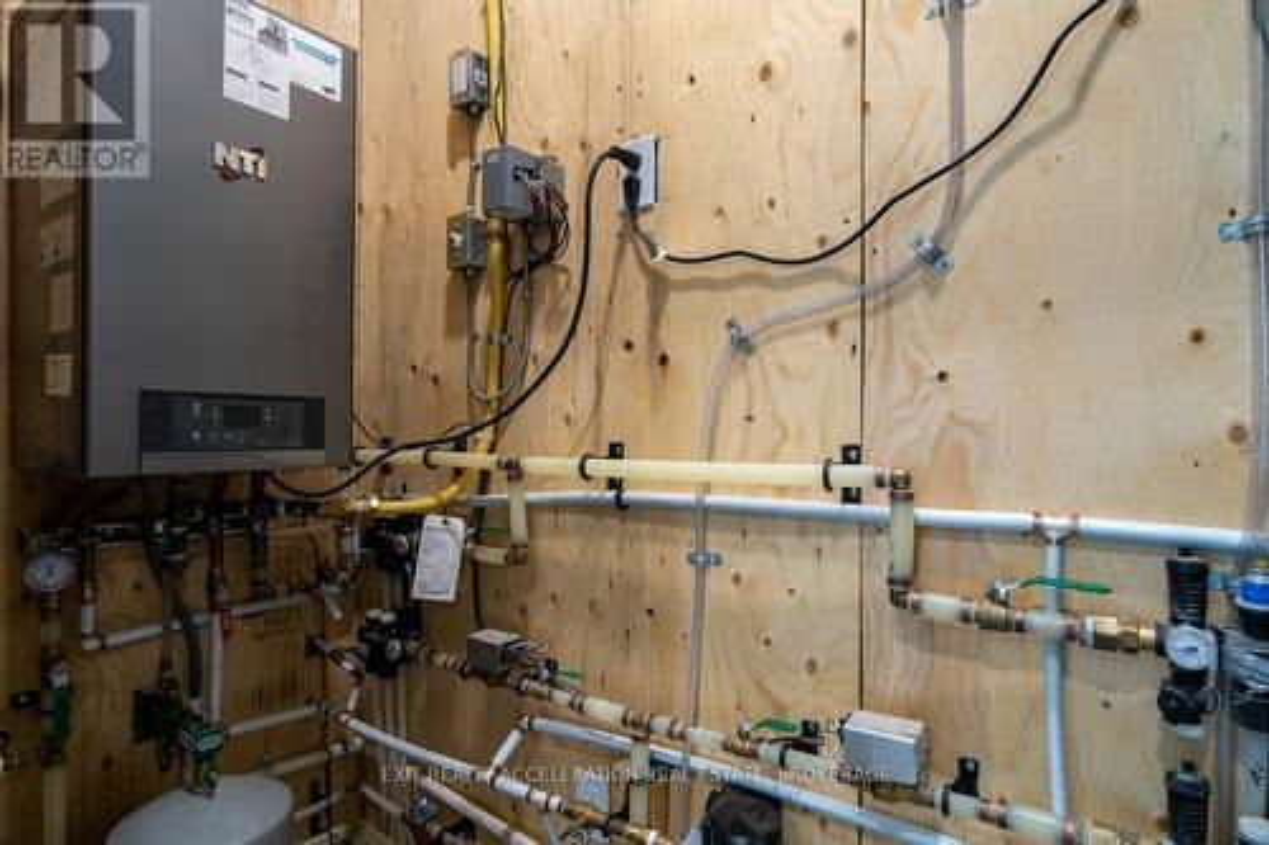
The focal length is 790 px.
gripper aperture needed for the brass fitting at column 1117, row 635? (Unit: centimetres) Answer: 4 cm
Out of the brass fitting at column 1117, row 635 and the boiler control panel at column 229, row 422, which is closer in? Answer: The brass fitting is closer.
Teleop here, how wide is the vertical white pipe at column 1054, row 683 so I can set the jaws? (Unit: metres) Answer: Looks like 0.02 m.
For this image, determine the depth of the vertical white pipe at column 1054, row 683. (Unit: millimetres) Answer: About 991 mm from the camera.
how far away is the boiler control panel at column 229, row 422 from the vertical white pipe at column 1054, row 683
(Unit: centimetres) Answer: approx 125 cm
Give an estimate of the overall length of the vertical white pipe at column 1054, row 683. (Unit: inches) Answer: Looks like 14 in.
